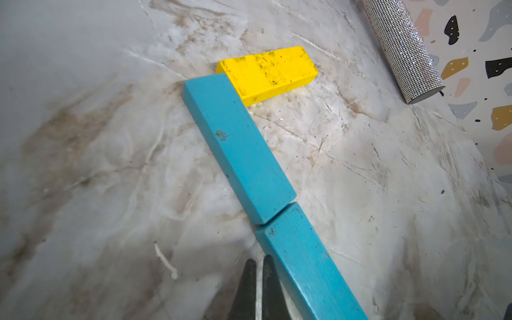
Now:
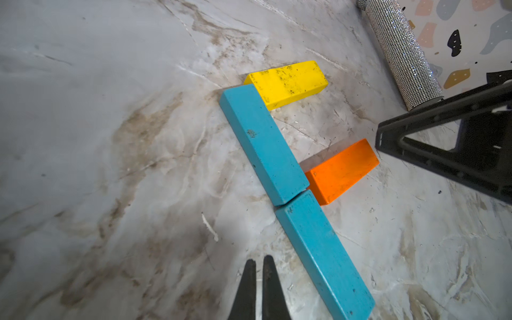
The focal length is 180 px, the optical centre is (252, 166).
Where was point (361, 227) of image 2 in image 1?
[360, 240]
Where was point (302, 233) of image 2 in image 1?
[287, 261]
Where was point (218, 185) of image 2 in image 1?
[178, 203]
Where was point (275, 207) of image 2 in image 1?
[254, 226]
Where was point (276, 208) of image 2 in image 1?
[255, 228]
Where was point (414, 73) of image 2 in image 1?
[412, 61]
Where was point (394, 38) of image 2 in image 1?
[390, 23]
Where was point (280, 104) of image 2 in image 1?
[261, 98]
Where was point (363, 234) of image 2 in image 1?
[362, 248]
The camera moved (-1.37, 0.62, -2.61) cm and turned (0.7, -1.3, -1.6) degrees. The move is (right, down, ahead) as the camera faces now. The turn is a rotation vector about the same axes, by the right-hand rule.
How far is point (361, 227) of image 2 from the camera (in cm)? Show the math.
Match in image 1: (360, 240)
Lens distortion: small
With the camera's turn undone = (360, 240) rotated by (-0.7, 1.3, 1.6) degrees = (364, 247)
Shift in y = 247 - 227 = 20 px
Pixels from centre = 247 - 166 = 81 px
Depth = (focal length * move down - pixels from centre * move ahead) / shift = (180 * 0.62 - 81 * (-2.61)) / 20 = (111.6 - (-211.41)) / 20 = 323.01 / 20 = 16.2 cm
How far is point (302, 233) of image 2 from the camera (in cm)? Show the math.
Match in image 1: (287, 261)
Lens distortion: small, but non-square pixels can throw off triangulation
Depth ≈ 11.9 cm
